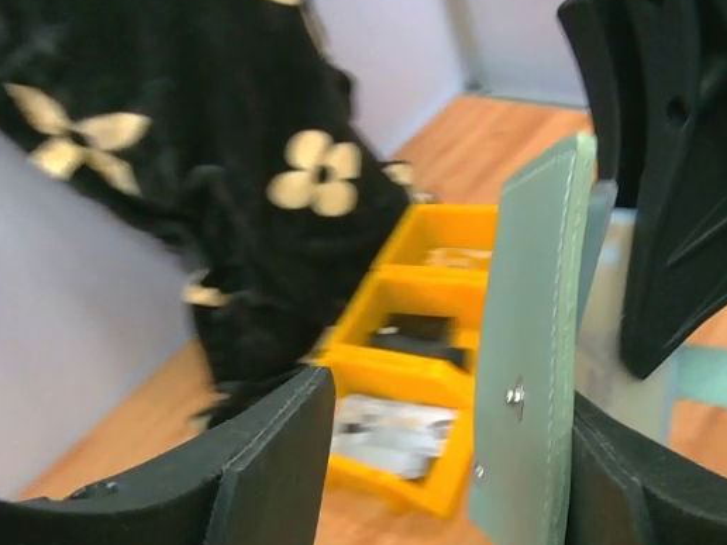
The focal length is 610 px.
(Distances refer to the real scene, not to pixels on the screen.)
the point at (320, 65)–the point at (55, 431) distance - 56.0 cm.
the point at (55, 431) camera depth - 79.8 cm.
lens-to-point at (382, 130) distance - 103.4 cm.
